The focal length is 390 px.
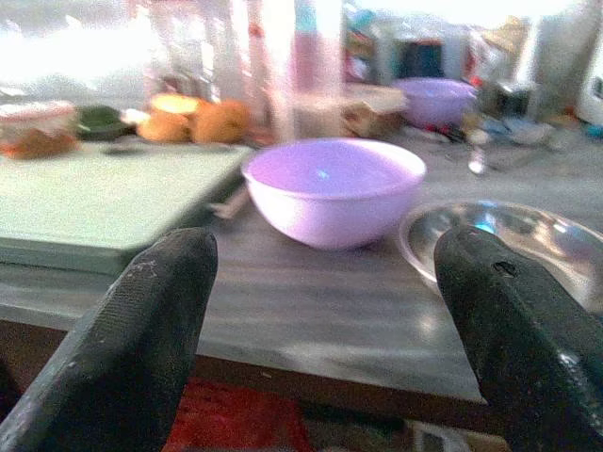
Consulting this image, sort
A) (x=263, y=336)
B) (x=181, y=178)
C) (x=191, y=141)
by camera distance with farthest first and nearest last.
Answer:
(x=191, y=141)
(x=181, y=178)
(x=263, y=336)

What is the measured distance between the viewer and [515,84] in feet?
2.145

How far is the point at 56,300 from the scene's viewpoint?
276 millimetres

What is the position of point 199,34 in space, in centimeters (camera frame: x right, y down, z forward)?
(-18.8, -34.9, 68.2)

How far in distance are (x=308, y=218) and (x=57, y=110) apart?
435 millimetres

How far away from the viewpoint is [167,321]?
66mm

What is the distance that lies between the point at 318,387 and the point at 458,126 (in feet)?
1.669

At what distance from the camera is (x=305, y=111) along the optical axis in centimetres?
46.2

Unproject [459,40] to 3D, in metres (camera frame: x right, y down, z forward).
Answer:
(0.290, -0.350, 0.704)

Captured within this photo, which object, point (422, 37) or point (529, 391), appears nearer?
point (529, 391)

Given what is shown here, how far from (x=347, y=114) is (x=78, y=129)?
0.423m

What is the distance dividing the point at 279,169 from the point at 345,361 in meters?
0.181

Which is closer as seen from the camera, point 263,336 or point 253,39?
point 263,336

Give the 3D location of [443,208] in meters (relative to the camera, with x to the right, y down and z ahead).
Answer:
(0.111, -0.015, 0.303)

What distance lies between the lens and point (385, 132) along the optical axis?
59.4 centimetres

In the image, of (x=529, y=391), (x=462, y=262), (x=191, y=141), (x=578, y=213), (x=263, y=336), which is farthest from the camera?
(x=191, y=141)

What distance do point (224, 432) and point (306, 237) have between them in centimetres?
33.6

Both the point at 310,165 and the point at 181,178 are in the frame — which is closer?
the point at 310,165

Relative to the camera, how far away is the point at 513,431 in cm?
6.7

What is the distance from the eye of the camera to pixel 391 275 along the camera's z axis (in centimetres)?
28.2

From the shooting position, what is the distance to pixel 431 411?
0.714 ft

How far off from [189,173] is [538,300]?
16.31 inches

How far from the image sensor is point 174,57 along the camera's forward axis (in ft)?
2.413
